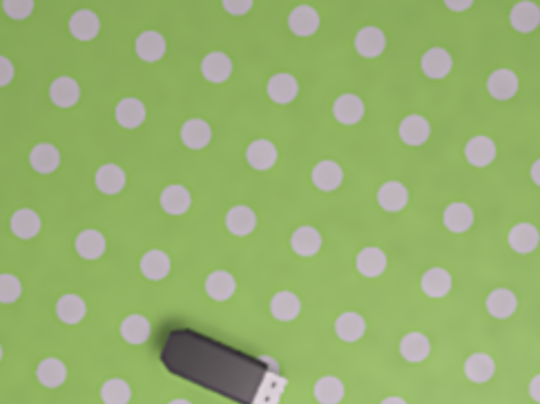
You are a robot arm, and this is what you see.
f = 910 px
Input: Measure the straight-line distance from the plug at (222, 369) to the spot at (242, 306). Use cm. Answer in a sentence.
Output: The distance from the plug at (222, 369) to the spot at (242, 306) is 2.6 cm.
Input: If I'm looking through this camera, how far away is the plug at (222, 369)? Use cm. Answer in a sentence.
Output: The z-distance from the camera to the plug at (222, 369) is 35.4 cm.
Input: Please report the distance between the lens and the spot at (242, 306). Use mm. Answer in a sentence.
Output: The estimated depth of the spot at (242, 306) from the camera is 362 mm.
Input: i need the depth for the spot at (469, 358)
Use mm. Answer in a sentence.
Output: The range from the camera to the spot at (469, 358) is 362 mm.
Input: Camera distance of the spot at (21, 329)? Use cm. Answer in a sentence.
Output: From where the picture was taken, the spot at (21, 329) is about 36.1 cm away.
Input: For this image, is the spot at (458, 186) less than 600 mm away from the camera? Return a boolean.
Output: True
